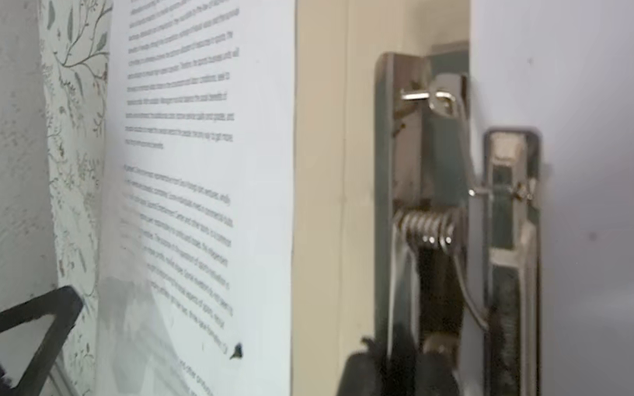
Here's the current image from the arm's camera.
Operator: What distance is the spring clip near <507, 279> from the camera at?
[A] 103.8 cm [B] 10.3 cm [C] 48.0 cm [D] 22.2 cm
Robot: B
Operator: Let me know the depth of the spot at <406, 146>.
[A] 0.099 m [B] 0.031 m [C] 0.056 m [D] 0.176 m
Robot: A
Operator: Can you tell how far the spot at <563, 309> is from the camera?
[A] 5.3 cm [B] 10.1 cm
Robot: B
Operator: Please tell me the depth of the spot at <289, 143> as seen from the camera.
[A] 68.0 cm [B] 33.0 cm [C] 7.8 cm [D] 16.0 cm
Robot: D
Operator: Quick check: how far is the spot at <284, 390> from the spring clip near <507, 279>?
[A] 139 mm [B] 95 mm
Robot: B
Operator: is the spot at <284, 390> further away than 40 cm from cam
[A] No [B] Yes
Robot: A
